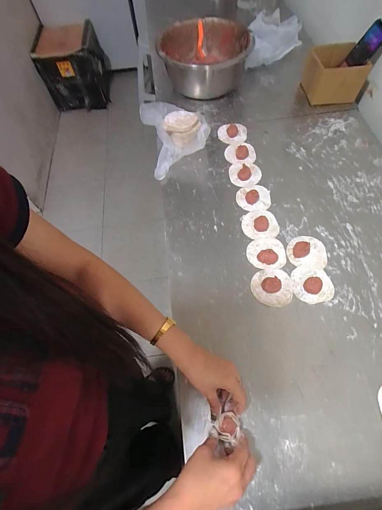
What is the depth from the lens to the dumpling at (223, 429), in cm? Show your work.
Edge pixels: (226, 411), (226, 445)
Actual size across the view ≈ 5.3 cm
Size in the image = 445 - 411 = 34 px
Focal length ≈ 260 px
Distance from the camera = focal length · actual size / size in the image = 260 · 5.3 / 34 = 40.5 cm
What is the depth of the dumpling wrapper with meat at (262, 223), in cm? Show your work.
Edge pixels: (241, 226), (279, 226)
Actual size across the view ≈ 8.8 cm
Size in the image = 279 - 241 = 38 px
Distance from the camera = focal length · actual size / size in the image = 260 · 8.8 / 38 = 60.2 cm
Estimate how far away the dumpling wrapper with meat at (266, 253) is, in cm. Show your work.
Edge pixels: (246, 253), (286, 253)
Actual size across the view ≈ 8.7 cm
Size in the image = 286 - 246 = 40 px
Distance from the camera = focal length · actual size / size in the image = 260 · 8.7 / 40 = 56.5 cm
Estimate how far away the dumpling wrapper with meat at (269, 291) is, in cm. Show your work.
Edge pixels: (250, 288), (292, 288)
Actual size across the view ≈ 8.5 cm
Size in the image = 292 - 250 = 42 px
Distance from the camera = focal length · actual size / size in the image = 260 · 8.5 / 42 = 52.6 cm
